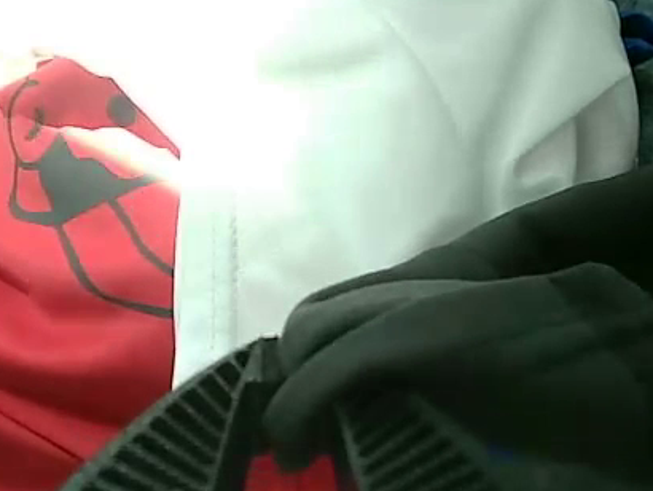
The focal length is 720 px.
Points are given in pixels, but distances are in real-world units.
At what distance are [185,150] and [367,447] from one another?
126 millimetres

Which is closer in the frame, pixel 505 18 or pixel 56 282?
pixel 505 18

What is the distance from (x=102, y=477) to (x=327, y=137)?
0.365 feet

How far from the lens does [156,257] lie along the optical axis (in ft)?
0.679

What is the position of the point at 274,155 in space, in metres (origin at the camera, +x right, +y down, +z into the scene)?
(-0.014, -0.024, 0.191)

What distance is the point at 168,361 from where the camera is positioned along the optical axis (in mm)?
206

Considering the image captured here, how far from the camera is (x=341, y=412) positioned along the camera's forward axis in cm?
11.1

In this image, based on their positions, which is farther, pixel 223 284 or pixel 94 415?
pixel 94 415

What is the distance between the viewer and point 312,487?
22.7 centimetres

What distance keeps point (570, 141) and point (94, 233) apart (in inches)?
5.46

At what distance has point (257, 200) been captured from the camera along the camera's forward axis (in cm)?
19.2

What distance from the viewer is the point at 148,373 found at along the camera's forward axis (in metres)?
0.210

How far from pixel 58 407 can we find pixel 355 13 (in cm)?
15.1

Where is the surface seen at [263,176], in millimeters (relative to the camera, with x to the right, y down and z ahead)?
(-17, -18, 191)

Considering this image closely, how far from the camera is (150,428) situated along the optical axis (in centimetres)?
10.6

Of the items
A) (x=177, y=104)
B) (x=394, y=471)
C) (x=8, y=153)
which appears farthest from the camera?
(x=8, y=153)

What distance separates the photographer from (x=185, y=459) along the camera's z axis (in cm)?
9.9

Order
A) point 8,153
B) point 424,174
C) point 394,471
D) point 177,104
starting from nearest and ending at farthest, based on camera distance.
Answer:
point 394,471 → point 424,174 → point 177,104 → point 8,153

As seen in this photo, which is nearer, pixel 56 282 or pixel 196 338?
pixel 196 338

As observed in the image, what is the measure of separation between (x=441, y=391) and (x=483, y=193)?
0.247ft

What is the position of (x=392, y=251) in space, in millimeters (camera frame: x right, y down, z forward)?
(16, 1, 177)

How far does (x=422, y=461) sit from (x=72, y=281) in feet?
0.493

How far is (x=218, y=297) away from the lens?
0.195 m
